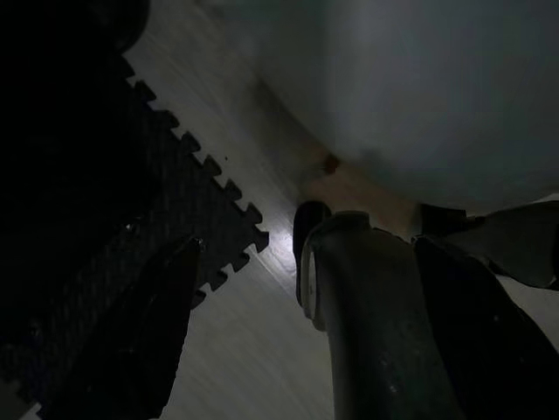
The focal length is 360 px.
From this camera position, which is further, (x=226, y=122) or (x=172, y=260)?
(x=226, y=122)

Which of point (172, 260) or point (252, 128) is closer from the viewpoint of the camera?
point (172, 260)

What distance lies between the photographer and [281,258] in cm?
65.8

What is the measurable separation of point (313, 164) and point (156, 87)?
31.3 cm

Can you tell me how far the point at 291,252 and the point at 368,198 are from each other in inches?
6.69

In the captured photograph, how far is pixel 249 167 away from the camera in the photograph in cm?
64.1

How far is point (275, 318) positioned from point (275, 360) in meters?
0.083

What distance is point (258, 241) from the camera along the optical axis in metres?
0.653

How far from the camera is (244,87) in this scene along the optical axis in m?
0.630

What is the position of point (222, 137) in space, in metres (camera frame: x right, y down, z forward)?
(-0.107, -0.124, 0.637)

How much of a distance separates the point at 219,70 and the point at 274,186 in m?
0.226

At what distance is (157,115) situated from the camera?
0.637 metres

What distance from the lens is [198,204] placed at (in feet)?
2.114

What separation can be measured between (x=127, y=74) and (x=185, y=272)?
0.639 meters

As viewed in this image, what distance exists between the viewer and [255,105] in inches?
24.94

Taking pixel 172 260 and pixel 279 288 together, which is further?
pixel 279 288

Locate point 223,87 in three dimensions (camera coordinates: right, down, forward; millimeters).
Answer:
(-105, -211, 632)

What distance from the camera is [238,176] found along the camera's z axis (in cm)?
64.2

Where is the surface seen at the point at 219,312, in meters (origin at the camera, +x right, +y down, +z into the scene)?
(-0.118, 0.198, 0.669)

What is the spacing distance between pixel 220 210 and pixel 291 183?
5.38 inches

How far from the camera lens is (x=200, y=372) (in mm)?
677
